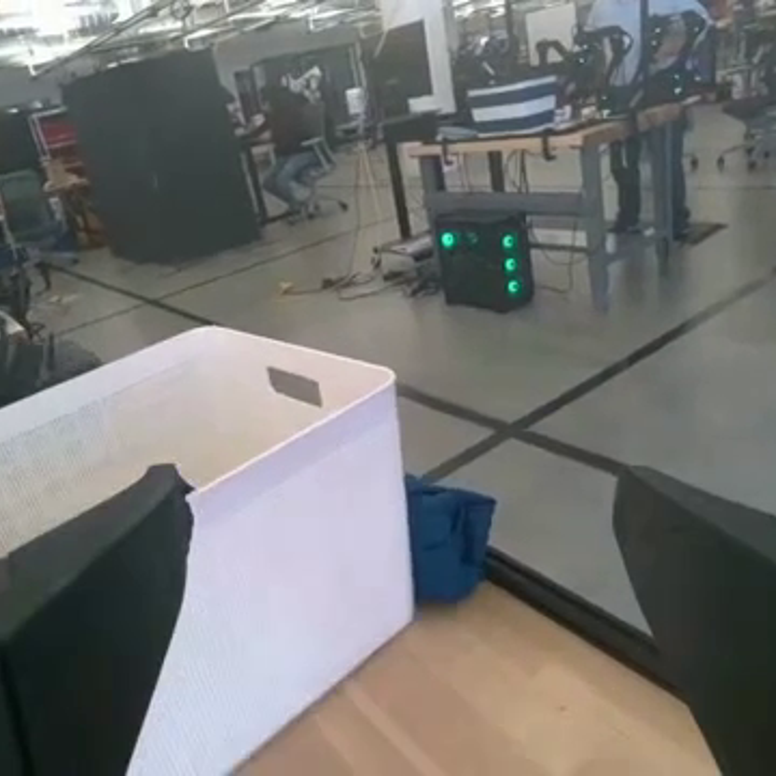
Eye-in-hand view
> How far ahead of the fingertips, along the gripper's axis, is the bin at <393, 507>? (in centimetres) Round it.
37
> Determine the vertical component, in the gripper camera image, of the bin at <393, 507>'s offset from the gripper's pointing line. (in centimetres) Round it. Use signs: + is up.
-22
